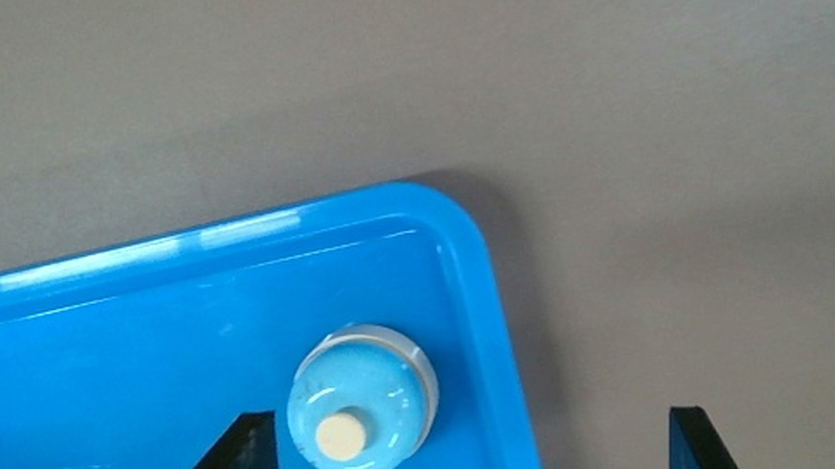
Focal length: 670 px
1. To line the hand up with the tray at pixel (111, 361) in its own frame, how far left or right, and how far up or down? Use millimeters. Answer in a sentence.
It's 180 millimetres left and 44 millimetres down.
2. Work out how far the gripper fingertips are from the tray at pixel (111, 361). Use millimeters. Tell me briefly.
Approximately 237 millimetres.
